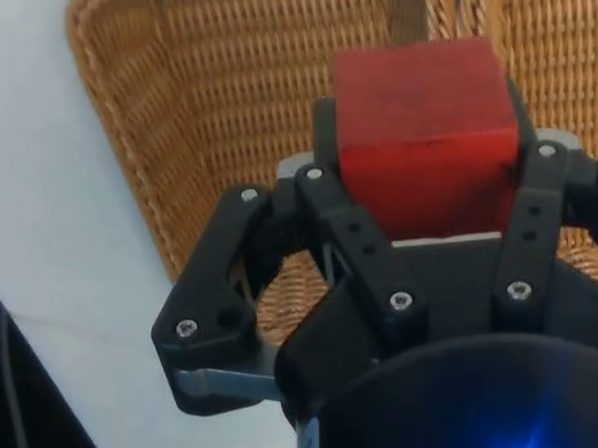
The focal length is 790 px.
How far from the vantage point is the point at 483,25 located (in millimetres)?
397

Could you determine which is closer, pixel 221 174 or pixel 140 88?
pixel 140 88

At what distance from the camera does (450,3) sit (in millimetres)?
395

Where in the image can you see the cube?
(424, 136)

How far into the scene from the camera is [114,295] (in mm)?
646

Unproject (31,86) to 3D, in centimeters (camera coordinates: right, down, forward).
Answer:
(-16.8, -8.7, 50.8)

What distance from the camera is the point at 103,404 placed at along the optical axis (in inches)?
29.92

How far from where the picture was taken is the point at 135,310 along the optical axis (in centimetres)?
65.9

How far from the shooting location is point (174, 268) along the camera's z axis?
0.530m

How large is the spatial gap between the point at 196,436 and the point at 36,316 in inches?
8.63

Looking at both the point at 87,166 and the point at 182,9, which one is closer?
the point at 182,9

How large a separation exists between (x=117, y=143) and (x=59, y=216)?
15.5 cm

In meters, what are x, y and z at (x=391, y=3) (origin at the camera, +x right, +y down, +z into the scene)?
(0.052, -0.125, 0.448)

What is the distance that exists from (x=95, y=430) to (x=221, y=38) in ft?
1.570

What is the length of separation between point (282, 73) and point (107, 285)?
0.254 meters

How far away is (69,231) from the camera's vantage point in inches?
23.47

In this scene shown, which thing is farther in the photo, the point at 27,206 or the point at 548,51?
the point at 27,206

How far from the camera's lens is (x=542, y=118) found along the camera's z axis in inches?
19.43
